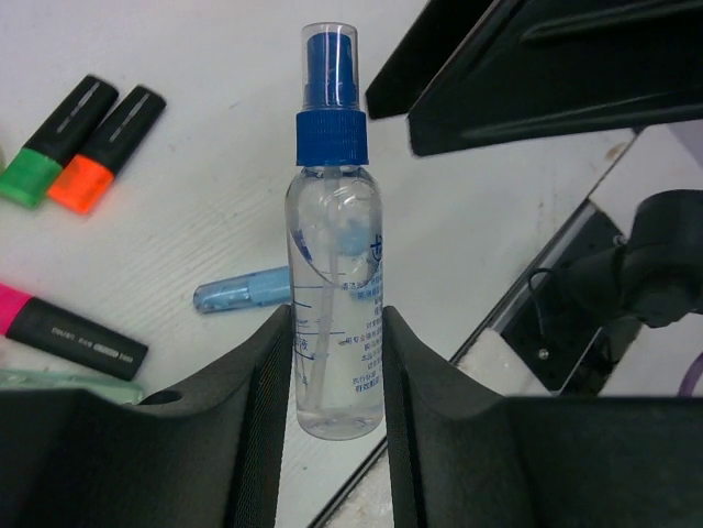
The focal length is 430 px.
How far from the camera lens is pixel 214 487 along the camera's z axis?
68 mm

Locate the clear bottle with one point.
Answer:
[334, 220]

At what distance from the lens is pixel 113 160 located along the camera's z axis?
0.943 ft

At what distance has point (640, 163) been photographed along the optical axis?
1.654 ft

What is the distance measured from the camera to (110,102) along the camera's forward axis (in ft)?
0.996

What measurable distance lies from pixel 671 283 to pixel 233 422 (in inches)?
12.50

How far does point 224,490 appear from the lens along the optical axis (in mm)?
73

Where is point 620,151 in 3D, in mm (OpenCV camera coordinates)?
(313, -139, 506)

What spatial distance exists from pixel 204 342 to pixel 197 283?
0.042 metres

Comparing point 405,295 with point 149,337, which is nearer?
point 149,337

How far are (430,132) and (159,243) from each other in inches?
9.67

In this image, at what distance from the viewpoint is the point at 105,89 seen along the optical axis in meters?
0.300

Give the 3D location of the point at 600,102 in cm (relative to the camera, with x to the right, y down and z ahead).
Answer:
(6.0, -4.1, 10.5)

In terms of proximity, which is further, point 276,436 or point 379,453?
point 379,453

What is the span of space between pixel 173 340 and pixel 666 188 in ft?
1.835

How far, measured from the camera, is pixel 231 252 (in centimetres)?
31.3

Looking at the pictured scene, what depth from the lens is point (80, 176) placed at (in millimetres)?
276

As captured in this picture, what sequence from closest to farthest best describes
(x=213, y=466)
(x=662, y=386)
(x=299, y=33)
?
1. (x=213, y=466)
2. (x=299, y=33)
3. (x=662, y=386)
